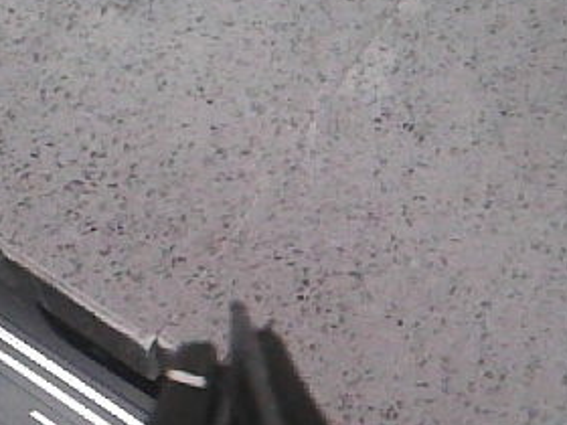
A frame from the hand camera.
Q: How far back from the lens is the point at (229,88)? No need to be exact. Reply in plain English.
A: I'd say 14 in.
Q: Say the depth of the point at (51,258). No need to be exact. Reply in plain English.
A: It's about 13 in away.
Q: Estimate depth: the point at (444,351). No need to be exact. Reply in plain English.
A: That's 12 in.
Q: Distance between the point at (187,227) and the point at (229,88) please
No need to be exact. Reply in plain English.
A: Looks like 2 in.
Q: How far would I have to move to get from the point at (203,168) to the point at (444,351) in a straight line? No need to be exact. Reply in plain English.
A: Around 4 in.
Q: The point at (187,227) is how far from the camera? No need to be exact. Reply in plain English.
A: Around 13 in.
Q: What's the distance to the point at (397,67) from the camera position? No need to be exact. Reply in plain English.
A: 14 in or so.
